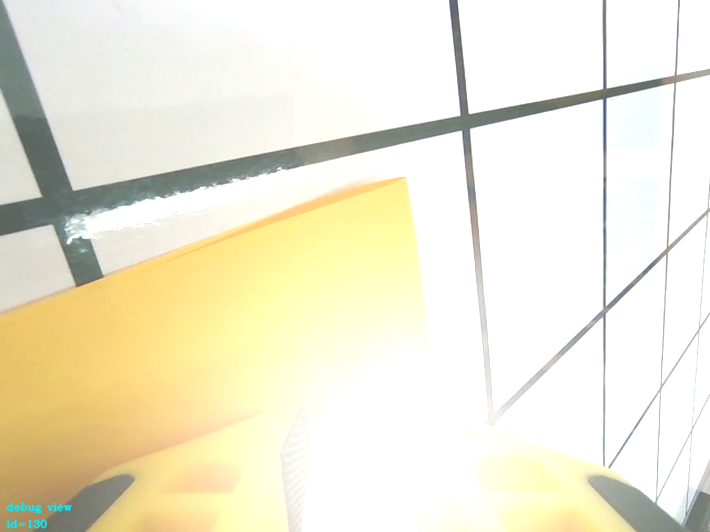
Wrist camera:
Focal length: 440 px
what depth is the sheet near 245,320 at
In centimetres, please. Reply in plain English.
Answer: Its depth is about 8.3 centimeters.
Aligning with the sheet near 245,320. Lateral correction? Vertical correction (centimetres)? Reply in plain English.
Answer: About 2.2 centimeters left and 2.6 centimeters up.
